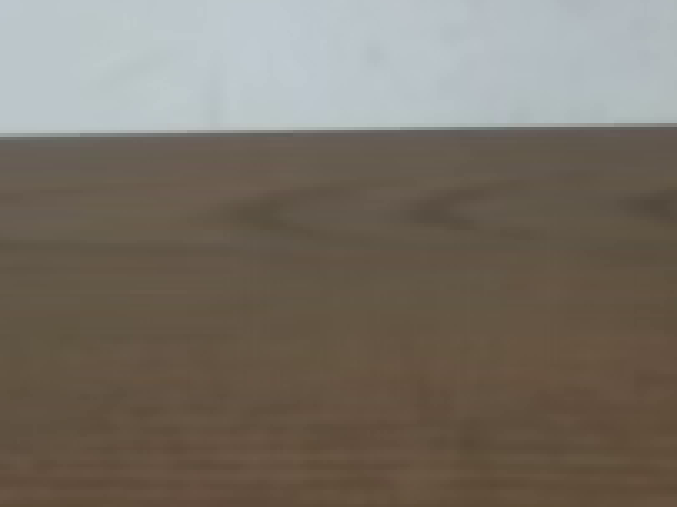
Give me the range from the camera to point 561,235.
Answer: 50.2 centimetres.
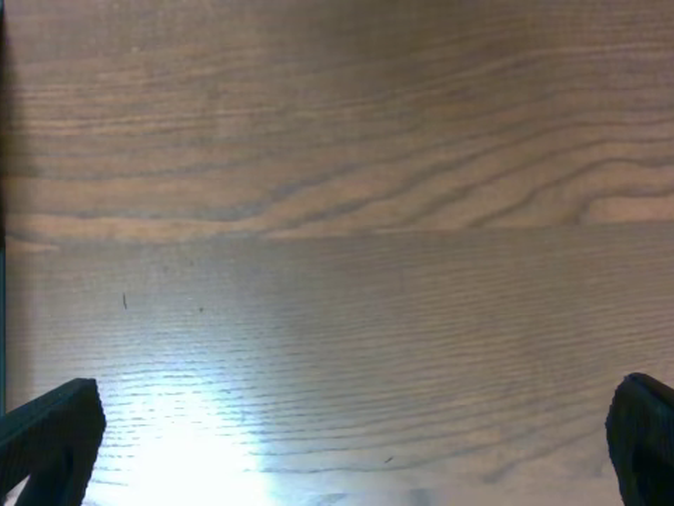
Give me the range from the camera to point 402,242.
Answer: 31.7 centimetres.
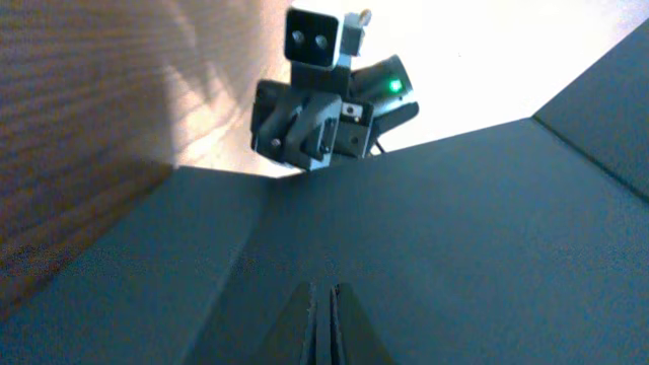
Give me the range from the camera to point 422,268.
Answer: 13.7 centimetres.
